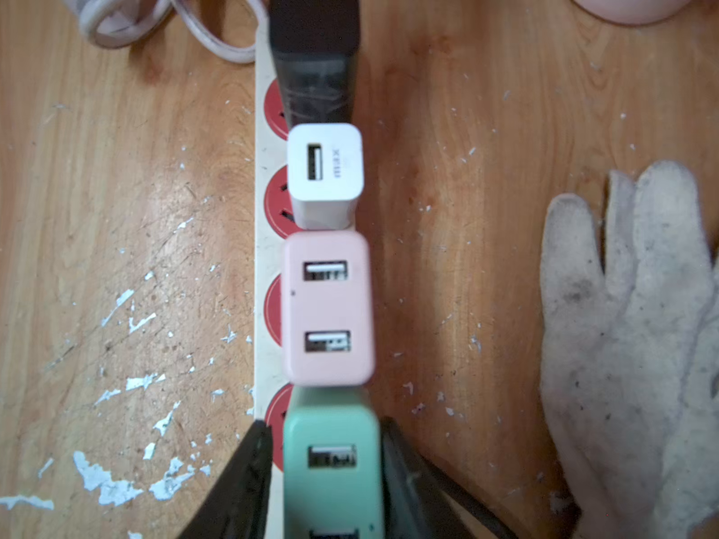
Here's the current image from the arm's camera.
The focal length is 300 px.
What's the distance to the surface at 339,181 from the camera position? -> about 0.083 meters
What's the distance to the surface at 193,219 from the camera position? -> about 0.158 meters
Looking at this photo, what's the depth of the surface at 113,177? -> about 0.153 meters
So how far away from us is the surface at 115,40 in this picture? -> about 0.147 meters
How far back from the lens is the surface at 266,463? -> about 0.075 meters
